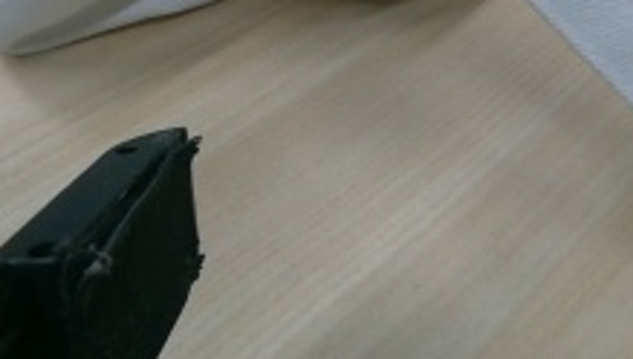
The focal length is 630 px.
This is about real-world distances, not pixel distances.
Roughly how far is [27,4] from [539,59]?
146 millimetres

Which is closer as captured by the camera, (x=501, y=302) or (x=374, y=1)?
(x=501, y=302)

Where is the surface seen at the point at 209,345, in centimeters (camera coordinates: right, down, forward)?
(-2.2, 3.5, 14.3)

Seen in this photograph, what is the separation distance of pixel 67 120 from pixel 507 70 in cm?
12.6

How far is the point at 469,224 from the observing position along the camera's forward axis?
0.156 metres

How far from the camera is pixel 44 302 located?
2.65 inches

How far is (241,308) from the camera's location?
0.147 m

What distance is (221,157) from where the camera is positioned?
6.65 inches

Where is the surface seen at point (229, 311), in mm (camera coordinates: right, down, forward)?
(-19, 29, 147)

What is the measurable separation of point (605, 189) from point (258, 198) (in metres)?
0.091

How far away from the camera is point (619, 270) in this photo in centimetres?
14.8

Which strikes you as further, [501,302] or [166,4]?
[166,4]

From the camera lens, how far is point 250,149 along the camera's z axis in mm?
170

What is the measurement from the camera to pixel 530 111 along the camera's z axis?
17.5cm

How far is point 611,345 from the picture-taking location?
0.139 metres

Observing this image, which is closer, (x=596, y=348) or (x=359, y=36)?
(x=596, y=348)

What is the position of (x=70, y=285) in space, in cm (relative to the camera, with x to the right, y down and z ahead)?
(-2.5, 1.0, 6.8)

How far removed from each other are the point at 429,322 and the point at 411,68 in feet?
0.253

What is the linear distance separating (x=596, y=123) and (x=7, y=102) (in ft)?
0.543

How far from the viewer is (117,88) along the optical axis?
0.600 ft

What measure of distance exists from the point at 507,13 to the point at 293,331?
12.2cm
